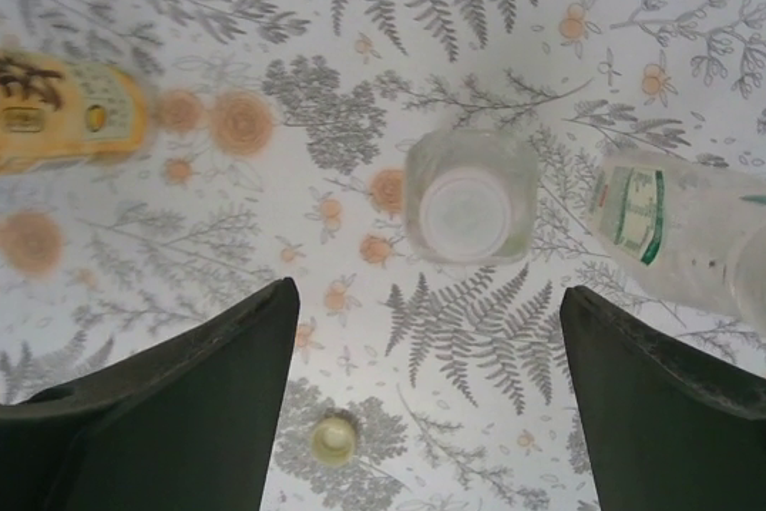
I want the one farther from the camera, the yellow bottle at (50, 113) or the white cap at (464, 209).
yellow bottle
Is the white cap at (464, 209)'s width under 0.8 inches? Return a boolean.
false
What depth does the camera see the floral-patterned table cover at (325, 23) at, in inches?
13.4
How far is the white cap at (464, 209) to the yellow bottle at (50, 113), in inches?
8.4
